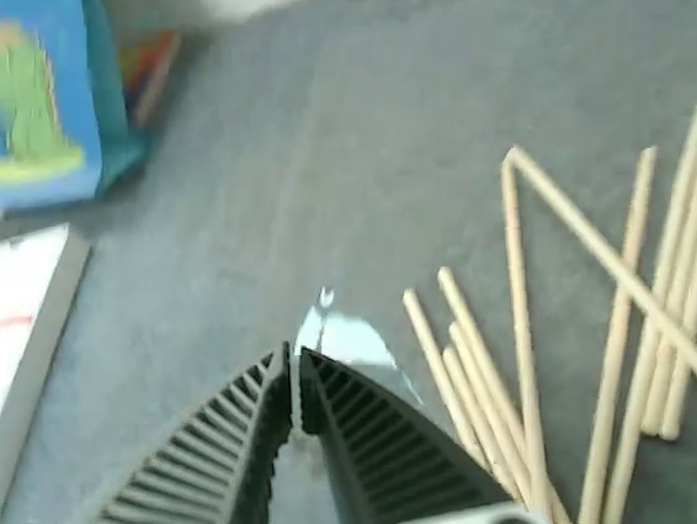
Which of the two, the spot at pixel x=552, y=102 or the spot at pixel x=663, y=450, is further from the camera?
The spot at pixel x=552, y=102 lies farther out.
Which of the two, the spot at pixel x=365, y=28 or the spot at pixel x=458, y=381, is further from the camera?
The spot at pixel x=365, y=28 lies farther out.
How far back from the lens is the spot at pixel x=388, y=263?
The spot at pixel x=388, y=263 sits about 28.4 centimetres away.
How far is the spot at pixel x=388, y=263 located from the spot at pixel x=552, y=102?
~12.3 centimetres
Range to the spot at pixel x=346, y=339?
I'd say 26.9 centimetres.
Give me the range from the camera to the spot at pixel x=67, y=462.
I'd say 30.0 centimetres.
